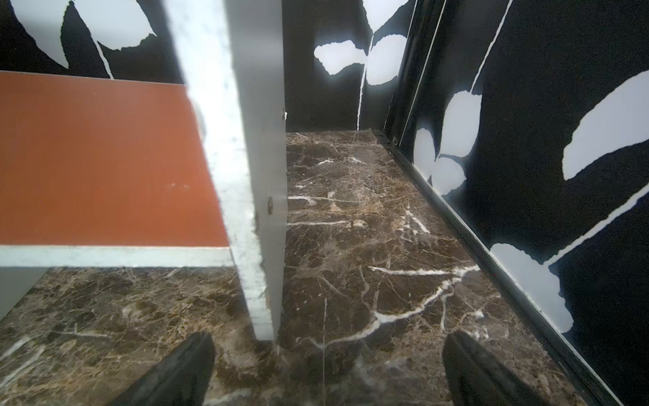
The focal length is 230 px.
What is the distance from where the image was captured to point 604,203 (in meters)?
0.211

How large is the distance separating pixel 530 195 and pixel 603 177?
2.48 inches

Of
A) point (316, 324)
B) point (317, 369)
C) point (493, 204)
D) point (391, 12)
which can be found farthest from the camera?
point (391, 12)

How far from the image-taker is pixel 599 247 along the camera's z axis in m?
0.216

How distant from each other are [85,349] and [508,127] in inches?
17.74

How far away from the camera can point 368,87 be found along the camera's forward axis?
1.436 feet

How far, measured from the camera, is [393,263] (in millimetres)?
237

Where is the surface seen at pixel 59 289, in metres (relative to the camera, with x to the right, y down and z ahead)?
(-0.213, 0.065, 0.188)

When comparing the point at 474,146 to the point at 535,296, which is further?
the point at 474,146

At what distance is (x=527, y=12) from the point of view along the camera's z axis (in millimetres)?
259

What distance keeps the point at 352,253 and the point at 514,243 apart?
21.5cm

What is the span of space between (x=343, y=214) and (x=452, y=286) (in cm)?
13.2

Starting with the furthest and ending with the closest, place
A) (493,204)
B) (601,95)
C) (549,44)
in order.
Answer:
1. (493,204)
2. (549,44)
3. (601,95)

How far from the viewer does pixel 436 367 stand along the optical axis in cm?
17.2

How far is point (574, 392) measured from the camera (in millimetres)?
167

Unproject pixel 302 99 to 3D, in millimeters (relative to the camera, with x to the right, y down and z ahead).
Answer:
(-39, -170, 420)

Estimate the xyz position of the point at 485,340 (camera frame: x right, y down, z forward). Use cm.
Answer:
(13.3, 10.5, 18.9)

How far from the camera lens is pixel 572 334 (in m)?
0.239

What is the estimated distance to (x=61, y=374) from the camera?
0.150 m

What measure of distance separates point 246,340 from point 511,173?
338mm

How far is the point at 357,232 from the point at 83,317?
24.1 centimetres

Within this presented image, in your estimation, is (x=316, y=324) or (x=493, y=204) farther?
(x=493, y=204)

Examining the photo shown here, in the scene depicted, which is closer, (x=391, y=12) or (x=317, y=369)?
(x=317, y=369)
